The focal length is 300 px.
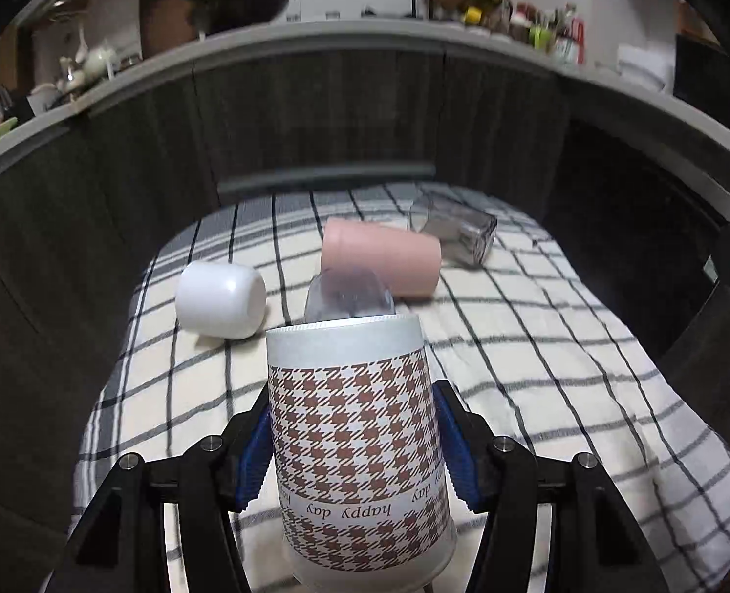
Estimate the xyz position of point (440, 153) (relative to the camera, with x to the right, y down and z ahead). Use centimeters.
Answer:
(20.6, -38.6, 72.9)

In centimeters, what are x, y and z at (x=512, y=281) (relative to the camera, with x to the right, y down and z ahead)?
(17.1, -1.9, 31.8)

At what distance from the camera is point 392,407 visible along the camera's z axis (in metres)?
0.076

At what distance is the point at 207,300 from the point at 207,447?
0.573 feet

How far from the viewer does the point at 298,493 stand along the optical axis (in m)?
0.073

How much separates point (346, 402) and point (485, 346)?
21.3 centimetres

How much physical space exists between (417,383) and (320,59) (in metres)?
0.722

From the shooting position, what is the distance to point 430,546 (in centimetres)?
6.9

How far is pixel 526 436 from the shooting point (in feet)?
0.613

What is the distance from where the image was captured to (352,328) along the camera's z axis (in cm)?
7.8

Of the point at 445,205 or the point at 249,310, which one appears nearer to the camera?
the point at 249,310

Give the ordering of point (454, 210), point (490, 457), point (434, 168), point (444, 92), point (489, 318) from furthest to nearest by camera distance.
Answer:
point (434, 168) → point (444, 92) → point (454, 210) → point (489, 318) → point (490, 457)

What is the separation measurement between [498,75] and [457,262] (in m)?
0.630

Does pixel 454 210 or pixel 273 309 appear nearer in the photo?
pixel 273 309

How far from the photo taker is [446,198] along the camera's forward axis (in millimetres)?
349

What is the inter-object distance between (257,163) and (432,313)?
630mm

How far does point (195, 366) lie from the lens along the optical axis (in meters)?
0.232

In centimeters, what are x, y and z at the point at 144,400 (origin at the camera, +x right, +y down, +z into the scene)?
(-19.5, 9.0, 20.1)

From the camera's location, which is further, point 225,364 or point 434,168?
point 434,168

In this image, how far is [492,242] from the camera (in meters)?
0.350

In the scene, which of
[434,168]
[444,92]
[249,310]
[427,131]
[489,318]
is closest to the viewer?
[249,310]

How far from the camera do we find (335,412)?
0.073 m

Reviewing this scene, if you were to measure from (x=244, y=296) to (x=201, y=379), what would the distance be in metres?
0.084
